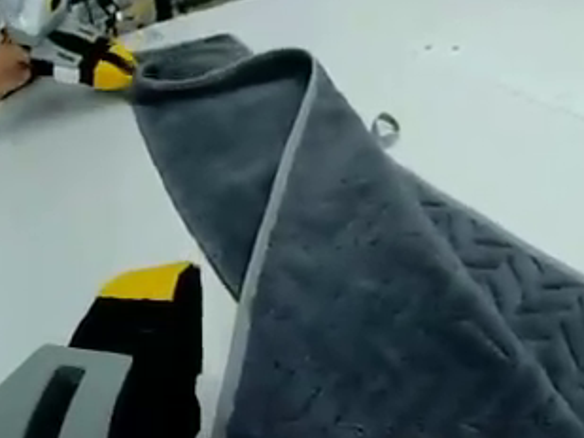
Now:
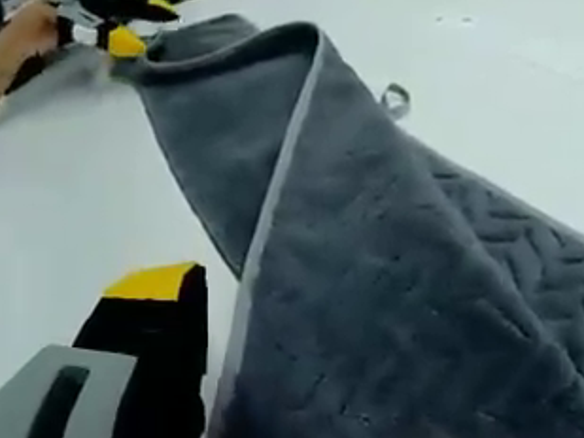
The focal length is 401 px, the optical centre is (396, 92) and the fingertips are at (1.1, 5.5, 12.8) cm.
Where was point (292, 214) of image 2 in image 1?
[288, 237]
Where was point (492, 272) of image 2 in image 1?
[476, 296]
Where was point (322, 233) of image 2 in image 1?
[316, 256]
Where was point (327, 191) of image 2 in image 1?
[322, 216]
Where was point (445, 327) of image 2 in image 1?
[432, 347]
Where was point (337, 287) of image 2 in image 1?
[330, 309]
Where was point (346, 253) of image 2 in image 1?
[339, 276]
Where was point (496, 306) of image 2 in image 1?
[480, 328]
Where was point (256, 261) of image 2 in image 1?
[253, 282]
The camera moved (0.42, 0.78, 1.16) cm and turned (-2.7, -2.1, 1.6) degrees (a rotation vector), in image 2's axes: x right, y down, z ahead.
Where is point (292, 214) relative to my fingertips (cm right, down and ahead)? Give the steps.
Match in image 1: (288, 237)
Lens distortion: too large to triangulate
Depth ≈ 19.2 cm
Right of the camera ≈ -5.3 cm
Down from the camera ≈ 6.2 cm
Offset = (right, down, depth) − fingertips = (-5.3, 6.2, 19.2) − (1.1, 5.5, 12.8) = (-6.4, 0.7, 6.4) cm
Between the fingers? no
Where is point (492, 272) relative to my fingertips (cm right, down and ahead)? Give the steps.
Match in image 1: (476, 296)
Lens distortion: too large to triangulate
Depth ≈ 15.7 cm
Right of the camera ≈ 4.1 cm
Down from the camera ≈ 7.8 cm
Offset = (right, down, depth) − fingertips = (4.1, 7.8, 15.7) − (1.1, 5.5, 12.8) = (3.0, 2.3, 2.9) cm
Between the fingers? no
